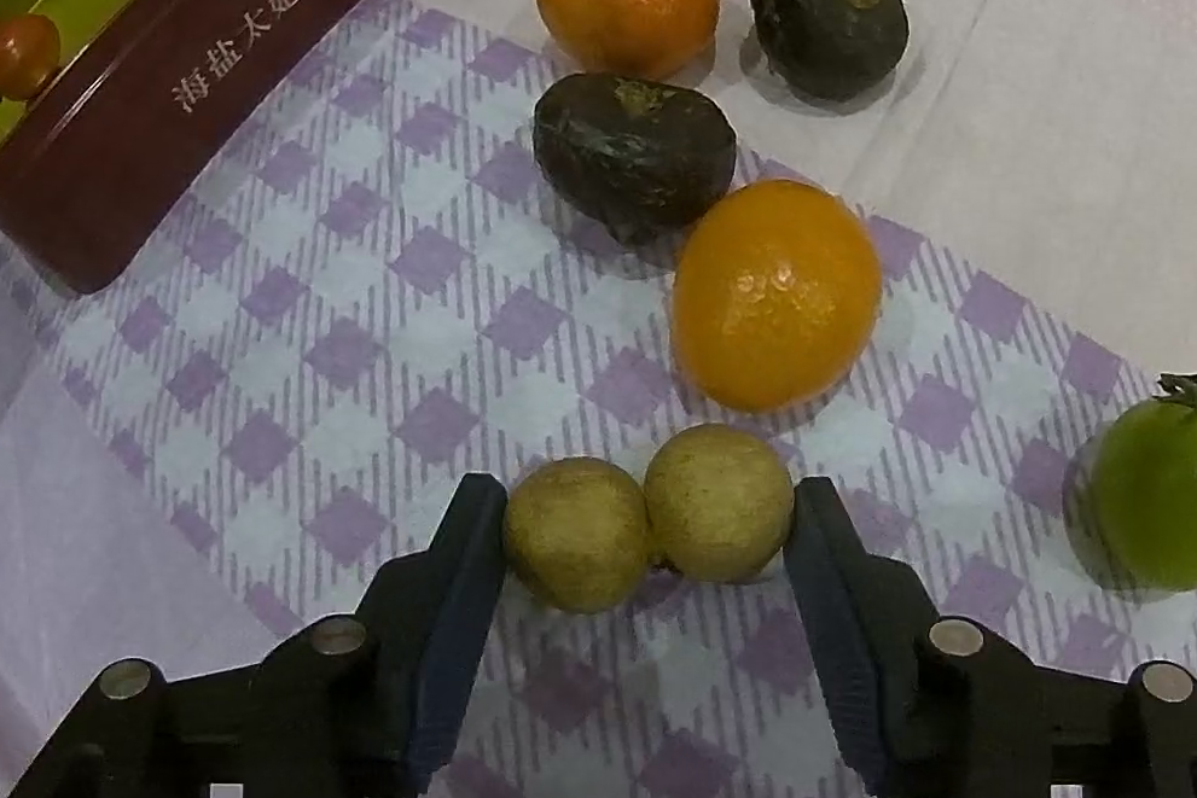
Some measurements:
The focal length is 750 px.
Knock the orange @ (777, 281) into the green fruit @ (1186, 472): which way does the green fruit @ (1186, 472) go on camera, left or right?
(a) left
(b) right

b

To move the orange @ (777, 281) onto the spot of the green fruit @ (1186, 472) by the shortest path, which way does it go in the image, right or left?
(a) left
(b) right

b

